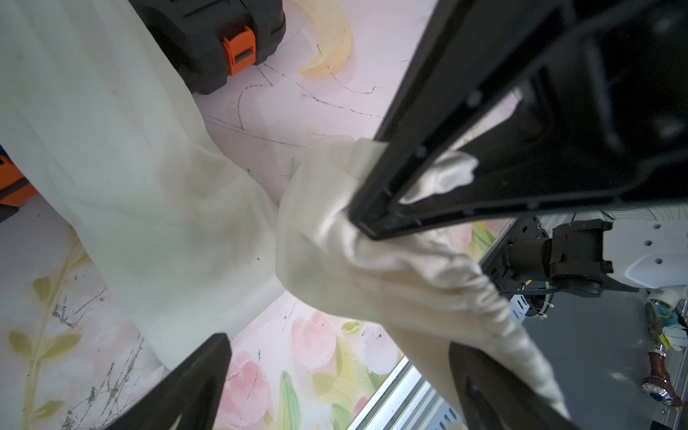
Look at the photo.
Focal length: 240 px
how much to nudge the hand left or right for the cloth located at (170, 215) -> 11.6cm left to line up with the cloth located at (170, 215).
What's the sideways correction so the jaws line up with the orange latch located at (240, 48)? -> For the orange latch located at (240, 48): 10.8cm left.
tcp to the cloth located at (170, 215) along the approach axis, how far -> 8.5cm forward.
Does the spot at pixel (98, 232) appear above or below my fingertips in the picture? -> In the picture, the spot at pixel (98, 232) is above the fingertips.
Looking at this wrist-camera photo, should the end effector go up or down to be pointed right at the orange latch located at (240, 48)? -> Up, toward the orange latch located at (240, 48).
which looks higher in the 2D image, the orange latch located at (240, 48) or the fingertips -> The orange latch located at (240, 48) is higher in the 2D image.
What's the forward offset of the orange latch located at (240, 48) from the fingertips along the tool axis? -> Close to 24.5cm.
